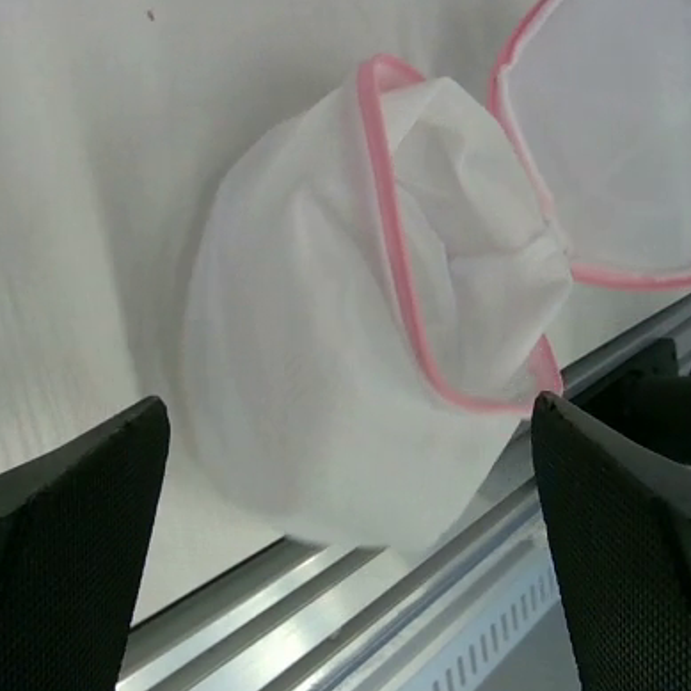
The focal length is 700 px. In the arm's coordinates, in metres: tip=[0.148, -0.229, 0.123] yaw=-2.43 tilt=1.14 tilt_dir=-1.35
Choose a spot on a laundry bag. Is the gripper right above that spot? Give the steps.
Laundry bag: at (466, 190)
Spot straight below the gripper: (92, 392)
Gap right in the picture ≈ 0.096 m
Gap up in the picture ≈ 0.069 m
Picture right, in the arm's axes = (cos(yaw), sin(yaw)) = (cos(-2.43), sin(-2.43)) = (-0.757, -0.653)
Picture up, in the arm's axes = (-sin(yaw), cos(yaw)) = (0.653, -0.757)
Move = gap right * picture right + gap up * picture up = 0.096 * (-0.757, -0.653) + 0.069 * (0.653, -0.757) = (-0.028, -0.115) m
Goal = tip + move = (0.148, -0.229) + (-0.028, -0.115) = (0.120, -0.344) m
Distance to move = sqrt((-0.028)^2 + (-0.115)^2) = 0.118 m
Lined up (within 0.02 m)? 0.118 >= 0.02, so no
